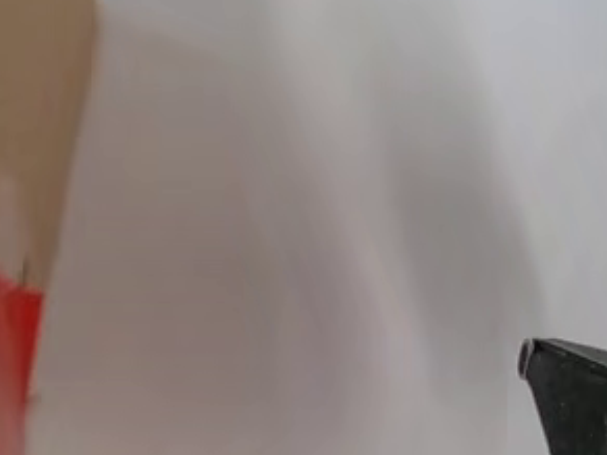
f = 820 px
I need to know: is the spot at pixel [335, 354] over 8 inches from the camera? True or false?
False
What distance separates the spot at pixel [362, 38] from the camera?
~5.6 inches
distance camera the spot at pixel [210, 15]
~5.4 inches
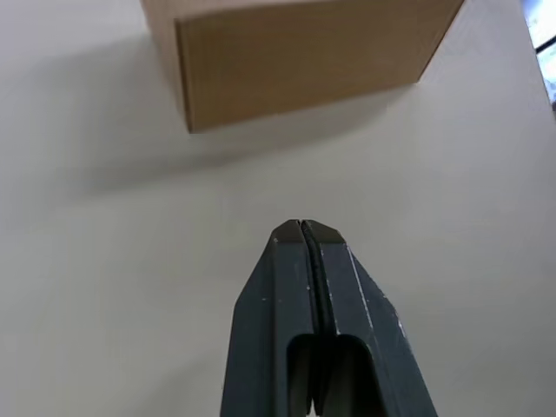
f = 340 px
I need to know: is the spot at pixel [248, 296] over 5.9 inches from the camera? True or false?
False
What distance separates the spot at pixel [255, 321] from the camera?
~2.4 inches
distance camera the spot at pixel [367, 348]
~2.2 inches
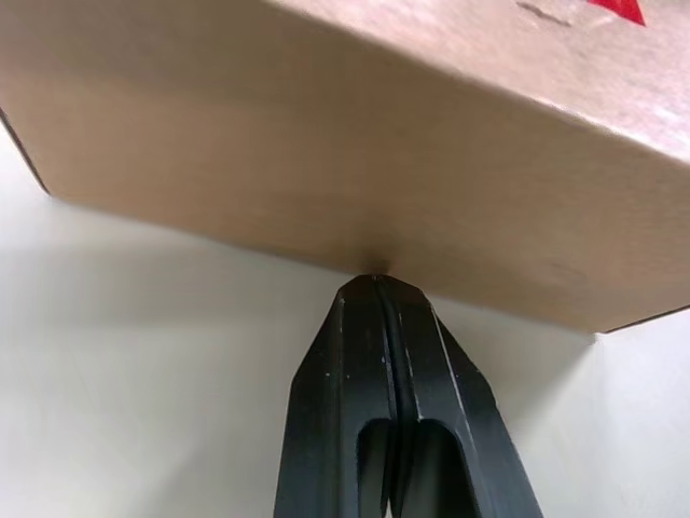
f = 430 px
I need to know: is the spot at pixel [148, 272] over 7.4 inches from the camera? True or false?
False
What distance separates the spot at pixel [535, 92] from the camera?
~2.0 inches
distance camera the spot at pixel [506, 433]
~2.3 inches
